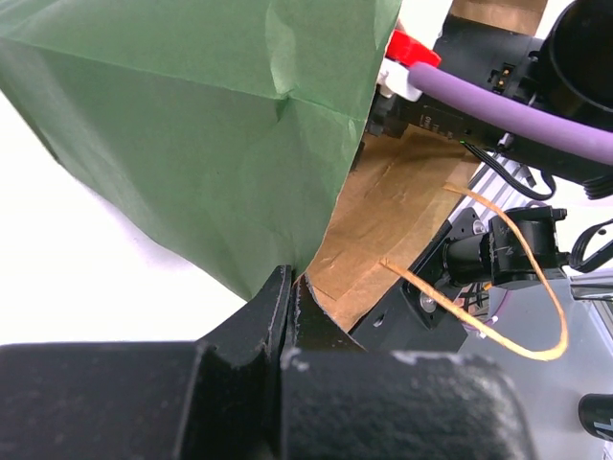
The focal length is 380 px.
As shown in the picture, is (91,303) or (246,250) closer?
(246,250)

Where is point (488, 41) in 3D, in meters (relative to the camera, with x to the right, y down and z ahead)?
(0.084, -0.088, 0.170)

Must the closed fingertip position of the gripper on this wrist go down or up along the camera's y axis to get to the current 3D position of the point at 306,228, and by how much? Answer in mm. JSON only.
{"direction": "up", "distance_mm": 19}

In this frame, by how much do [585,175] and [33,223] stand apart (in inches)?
13.58

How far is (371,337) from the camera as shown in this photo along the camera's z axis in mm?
419

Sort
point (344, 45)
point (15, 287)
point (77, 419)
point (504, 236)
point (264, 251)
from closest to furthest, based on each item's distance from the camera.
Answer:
1. point (77, 419)
2. point (344, 45)
3. point (264, 251)
4. point (15, 287)
5. point (504, 236)

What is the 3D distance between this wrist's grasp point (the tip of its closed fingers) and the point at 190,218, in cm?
5.6

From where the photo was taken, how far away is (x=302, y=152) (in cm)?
11.2

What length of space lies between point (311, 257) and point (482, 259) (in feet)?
1.258

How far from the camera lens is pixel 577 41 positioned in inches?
5.22

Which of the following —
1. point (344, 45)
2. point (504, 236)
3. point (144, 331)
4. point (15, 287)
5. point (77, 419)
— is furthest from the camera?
point (504, 236)

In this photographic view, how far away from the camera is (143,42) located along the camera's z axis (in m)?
0.133

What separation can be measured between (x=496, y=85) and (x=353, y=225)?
105mm

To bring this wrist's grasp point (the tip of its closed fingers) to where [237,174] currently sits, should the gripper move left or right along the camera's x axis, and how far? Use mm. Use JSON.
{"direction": "left", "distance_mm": 19}

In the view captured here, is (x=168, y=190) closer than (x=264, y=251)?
No

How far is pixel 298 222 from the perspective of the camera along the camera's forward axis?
0.124 metres

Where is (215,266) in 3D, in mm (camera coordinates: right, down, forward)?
(-43, 16, 182)

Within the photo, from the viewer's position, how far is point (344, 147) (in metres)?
0.104

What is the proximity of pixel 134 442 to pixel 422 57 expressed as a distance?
11.9 centimetres

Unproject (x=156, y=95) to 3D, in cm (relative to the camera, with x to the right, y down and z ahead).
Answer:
(-5.4, -5.1, 13.8)

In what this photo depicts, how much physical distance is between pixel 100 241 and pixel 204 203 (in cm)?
18.2

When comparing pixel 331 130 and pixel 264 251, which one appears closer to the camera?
pixel 331 130

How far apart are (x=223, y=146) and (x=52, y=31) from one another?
100mm

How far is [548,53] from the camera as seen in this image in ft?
0.479

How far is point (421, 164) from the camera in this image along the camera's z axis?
0.243 metres

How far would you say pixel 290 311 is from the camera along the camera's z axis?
0.099m

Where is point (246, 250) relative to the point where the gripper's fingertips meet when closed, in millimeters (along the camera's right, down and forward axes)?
(-19, -11, 5)
